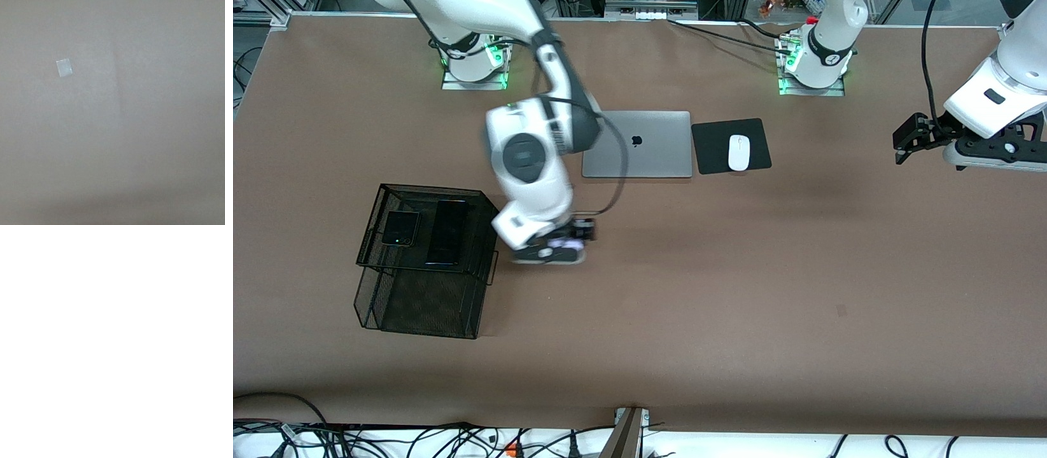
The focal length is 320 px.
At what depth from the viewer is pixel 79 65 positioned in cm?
58.2

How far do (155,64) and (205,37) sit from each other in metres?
0.099

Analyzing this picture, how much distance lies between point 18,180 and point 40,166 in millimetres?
53

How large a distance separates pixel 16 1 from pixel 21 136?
247 mm

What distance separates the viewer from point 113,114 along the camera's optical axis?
58.1 centimetres

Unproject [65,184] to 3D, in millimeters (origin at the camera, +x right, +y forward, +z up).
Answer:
(-88, 575, -134)

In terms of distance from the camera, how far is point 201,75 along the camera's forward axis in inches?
23.06

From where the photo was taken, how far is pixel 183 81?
585 millimetres

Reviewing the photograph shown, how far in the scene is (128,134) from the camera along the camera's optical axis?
581mm

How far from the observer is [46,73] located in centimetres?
58.1

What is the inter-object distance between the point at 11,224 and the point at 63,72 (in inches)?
12.01

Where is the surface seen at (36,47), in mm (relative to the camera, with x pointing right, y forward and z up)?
(-141, 582, 119)

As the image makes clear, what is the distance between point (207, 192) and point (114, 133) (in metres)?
0.200

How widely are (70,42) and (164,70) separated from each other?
0.176 m

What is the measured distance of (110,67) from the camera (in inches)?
22.97

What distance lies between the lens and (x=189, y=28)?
587 mm

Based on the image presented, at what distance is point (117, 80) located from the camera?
583 millimetres

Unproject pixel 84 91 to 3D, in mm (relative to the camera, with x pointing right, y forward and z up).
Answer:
(-52, 581, 38)
